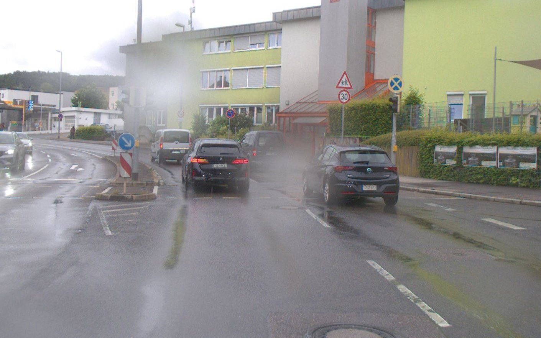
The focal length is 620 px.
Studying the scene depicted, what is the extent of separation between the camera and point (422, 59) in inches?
1565

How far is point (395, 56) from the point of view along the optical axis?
144ft

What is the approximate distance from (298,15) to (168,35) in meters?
17.9

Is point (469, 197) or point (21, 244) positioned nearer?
point (21, 244)

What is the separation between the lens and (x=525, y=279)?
7185 mm

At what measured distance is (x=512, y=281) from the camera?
711cm

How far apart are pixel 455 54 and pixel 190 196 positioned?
2659 centimetres

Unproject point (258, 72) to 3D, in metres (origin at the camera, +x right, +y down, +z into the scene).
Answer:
(-1.05, -8.18, 54.86)

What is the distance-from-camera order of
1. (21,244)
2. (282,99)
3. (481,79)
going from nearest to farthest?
1. (21,244)
2. (481,79)
3. (282,99)

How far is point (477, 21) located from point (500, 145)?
18843 millimetres

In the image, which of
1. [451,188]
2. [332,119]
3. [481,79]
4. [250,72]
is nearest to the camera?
[451,188]

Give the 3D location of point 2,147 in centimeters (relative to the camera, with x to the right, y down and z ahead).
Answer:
(-1124, -87, 2582)

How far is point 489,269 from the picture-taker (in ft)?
25.5

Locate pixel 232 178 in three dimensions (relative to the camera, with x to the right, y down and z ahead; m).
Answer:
(-1.07, 0.26, 17.32)

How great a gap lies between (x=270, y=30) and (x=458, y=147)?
3416cm

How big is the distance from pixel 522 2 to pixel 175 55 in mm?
35094

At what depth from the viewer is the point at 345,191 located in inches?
564

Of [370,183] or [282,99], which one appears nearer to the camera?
[370,183]

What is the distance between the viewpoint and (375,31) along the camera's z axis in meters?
44.8

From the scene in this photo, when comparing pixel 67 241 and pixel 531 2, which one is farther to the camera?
pixel 531 2

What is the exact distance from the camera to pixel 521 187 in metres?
19.3

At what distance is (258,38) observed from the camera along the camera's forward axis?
5487 centimetres

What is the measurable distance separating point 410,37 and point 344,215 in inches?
1121
